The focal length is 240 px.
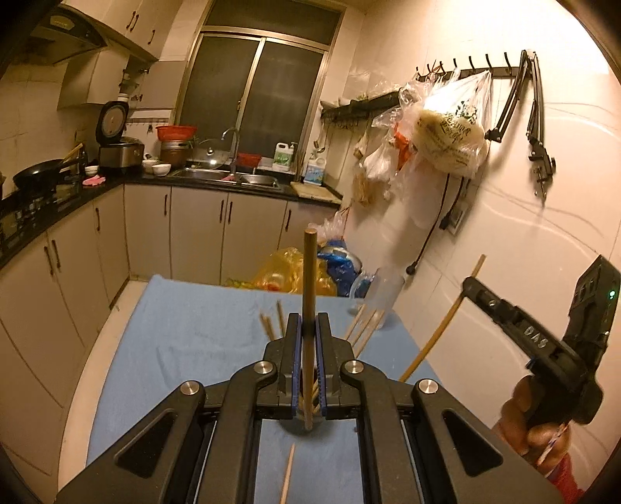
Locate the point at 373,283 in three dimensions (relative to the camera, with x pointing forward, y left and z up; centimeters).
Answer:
(58.6, -16.2, -6.2)

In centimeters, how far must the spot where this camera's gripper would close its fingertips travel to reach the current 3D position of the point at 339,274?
92.6

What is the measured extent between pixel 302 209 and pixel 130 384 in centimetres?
134.5

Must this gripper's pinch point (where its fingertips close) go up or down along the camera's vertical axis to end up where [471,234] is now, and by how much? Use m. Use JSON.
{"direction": "up", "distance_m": 0.106}

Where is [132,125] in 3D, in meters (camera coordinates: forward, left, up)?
(1.319, 1.432, 1.085)

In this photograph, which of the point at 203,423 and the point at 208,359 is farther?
the point at 208,359

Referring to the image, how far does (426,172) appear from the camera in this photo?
2.201 feet

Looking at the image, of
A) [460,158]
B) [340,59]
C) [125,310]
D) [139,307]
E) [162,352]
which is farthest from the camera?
[340,59]

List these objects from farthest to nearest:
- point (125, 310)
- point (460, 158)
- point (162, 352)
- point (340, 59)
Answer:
point (340, 59) → point (125, 310) → point (460, 158) → point (162, 352)

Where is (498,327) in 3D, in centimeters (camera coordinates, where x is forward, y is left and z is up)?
(45.4, -49.0, -17.8)

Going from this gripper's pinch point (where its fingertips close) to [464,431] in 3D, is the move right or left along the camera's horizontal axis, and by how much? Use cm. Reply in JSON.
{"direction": "right", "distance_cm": 4.6}

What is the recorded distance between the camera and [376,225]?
1.103 metres

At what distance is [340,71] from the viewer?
1.529 metres

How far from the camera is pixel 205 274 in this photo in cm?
157.6

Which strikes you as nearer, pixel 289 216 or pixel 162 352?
pixel 162 352

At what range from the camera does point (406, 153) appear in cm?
78.4

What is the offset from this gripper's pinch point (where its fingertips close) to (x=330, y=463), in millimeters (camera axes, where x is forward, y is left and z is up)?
(141, -34, -286)

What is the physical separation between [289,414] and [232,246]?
1535 millimetres

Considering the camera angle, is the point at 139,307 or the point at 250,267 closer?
the point at 139,307

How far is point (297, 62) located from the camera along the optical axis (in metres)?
1.504

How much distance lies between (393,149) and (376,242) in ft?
1.426

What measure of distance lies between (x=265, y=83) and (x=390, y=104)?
1.232 metres

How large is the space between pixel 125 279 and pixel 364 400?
186.9 centimetres

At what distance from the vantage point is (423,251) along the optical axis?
781mm

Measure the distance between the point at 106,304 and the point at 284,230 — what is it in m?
1.280

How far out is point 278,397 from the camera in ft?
0.227

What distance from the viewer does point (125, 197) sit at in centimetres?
116.0
